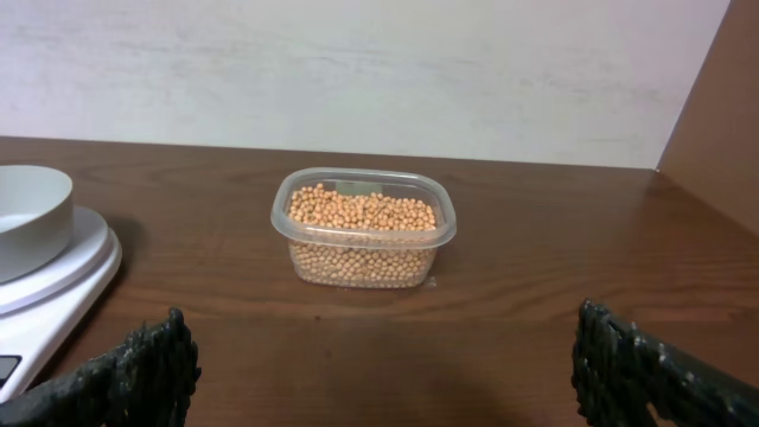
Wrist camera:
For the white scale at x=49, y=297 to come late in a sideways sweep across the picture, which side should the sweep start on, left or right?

right

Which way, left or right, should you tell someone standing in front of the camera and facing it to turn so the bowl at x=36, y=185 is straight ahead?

right

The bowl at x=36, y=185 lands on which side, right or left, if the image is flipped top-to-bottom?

left

